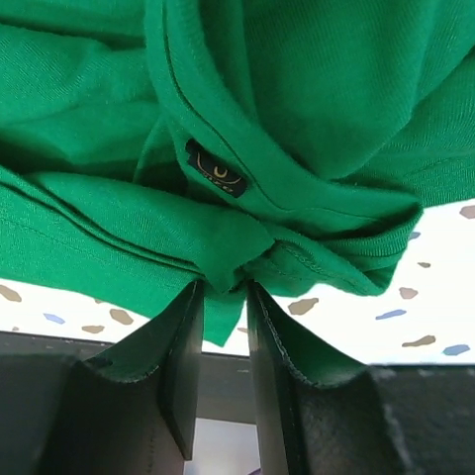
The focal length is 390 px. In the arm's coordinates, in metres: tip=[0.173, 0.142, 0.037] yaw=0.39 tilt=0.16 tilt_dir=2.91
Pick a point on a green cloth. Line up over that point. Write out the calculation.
Green cloth: pixel (359, 114)
Where the gripper would land: (223, 290)
Error right in the picture ≈ 0.030 m
Error up in the picture ≈ 0.083 m
Picture right, in the arm's axes = (cos(yaw), sin(yaw)) = (cos(0.39), sin(0.39)) = (0.925, 0.380)
Picture up, in the arm's axes = (-sin(yaw), cos(yaw)) = (-0.380, 0.925)
Move = error right × picture right + error up × picture up = 0.030 × (0.925, 0.380) + 0.083 × (-0.380, 0.925) = (-0.004, 0.088) m
New position = tip + move = (0.173, 0.142) + (-0.004, 0.088) = (0.169, 0.230) m
Distance to move = √((-0.004)² + 0.088²) = 0.088 m
Lined up before moving (within 0.02 m)? 0.088 ≥ 0.02, so no
